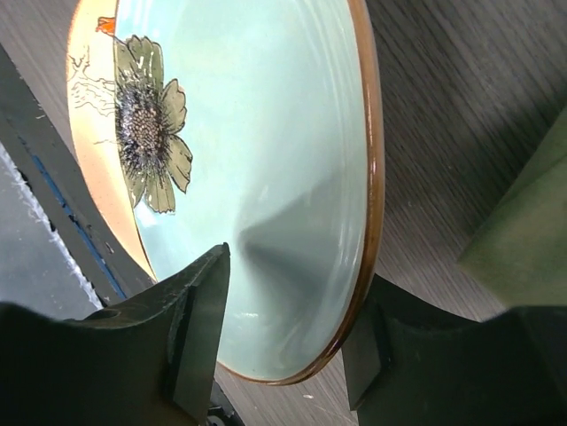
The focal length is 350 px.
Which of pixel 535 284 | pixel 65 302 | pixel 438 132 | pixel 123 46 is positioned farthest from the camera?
pixel 65 302

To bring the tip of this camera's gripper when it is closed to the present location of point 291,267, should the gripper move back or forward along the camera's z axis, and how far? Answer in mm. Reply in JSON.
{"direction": "back", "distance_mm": 20}

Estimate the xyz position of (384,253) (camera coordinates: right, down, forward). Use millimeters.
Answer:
(50, 20, 174)

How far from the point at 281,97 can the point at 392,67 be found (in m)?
0.05

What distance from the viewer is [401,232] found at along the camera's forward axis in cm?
16.5

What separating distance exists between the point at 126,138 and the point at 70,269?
250 mm

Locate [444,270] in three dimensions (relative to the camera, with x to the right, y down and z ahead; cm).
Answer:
(7.4, 2.7, 16.0)

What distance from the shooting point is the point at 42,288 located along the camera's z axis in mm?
460

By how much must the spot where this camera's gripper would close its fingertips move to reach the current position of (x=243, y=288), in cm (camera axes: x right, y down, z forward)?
(-1.6, 1.6, 0.4)

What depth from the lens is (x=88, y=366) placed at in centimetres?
5.1

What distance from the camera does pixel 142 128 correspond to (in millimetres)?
199

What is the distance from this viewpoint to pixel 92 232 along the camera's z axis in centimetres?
33.1

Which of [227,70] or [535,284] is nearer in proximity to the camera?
[535,284]

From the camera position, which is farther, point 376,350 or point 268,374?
point 268,374

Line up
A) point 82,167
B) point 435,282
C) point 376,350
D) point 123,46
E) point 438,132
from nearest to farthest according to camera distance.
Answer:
point 376,350 → point 438,132 → point 435,282 → point 123,46 → point 82,167

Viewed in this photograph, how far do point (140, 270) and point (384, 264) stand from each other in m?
0.23

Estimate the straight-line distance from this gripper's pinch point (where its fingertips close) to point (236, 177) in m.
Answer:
0.04

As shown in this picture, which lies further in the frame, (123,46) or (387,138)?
(123,46)

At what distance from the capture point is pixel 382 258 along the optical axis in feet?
0.58

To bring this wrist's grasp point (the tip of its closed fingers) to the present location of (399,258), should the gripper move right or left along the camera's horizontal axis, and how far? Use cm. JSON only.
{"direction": "right", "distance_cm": 5.9}

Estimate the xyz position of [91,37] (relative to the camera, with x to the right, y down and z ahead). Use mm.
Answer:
(-109, -99, 194)

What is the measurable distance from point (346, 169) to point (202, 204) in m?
0.10

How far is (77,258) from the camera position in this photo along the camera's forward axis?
1.194ft

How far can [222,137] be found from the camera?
0.16 m

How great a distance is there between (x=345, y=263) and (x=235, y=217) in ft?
0.23

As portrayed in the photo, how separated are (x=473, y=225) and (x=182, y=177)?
14.3 cm

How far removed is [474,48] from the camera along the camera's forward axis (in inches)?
4.95
